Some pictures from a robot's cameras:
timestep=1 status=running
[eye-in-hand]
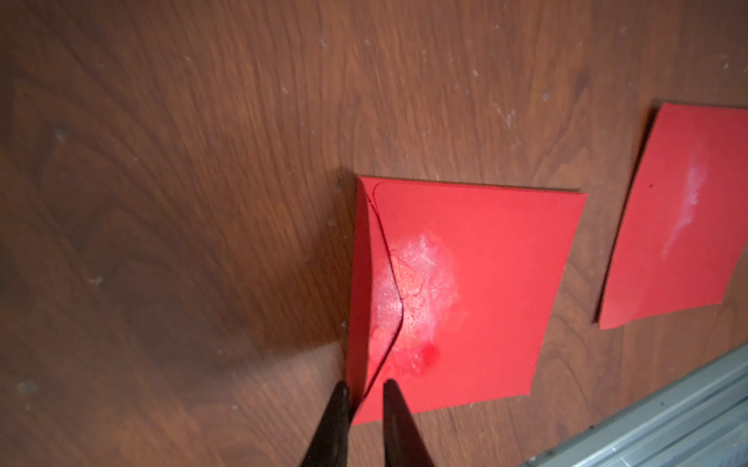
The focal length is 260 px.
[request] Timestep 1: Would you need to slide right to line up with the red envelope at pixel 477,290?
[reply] Yes.
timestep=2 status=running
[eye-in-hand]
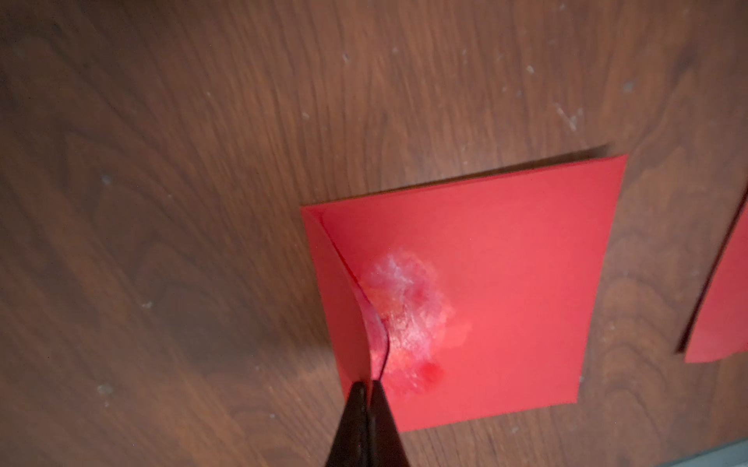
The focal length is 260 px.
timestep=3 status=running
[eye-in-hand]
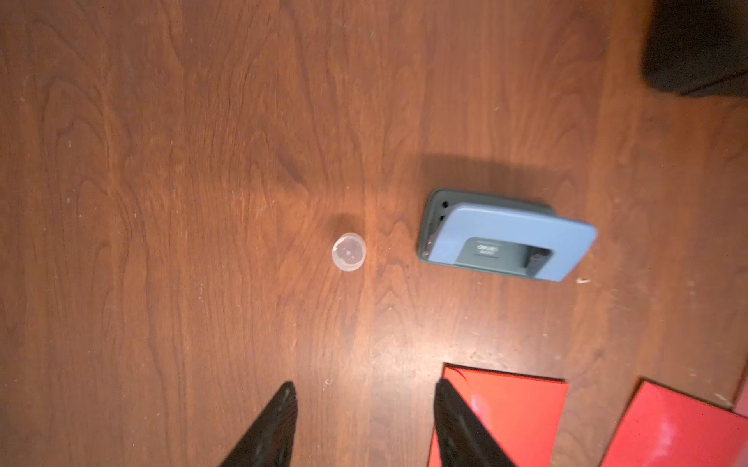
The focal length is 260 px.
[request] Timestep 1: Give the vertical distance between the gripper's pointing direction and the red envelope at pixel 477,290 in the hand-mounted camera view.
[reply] 1.5 cm up.
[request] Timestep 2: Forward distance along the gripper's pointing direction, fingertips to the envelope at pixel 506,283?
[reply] 2.4 cm.
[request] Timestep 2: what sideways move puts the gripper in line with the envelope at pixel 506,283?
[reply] 5.5 cm right.
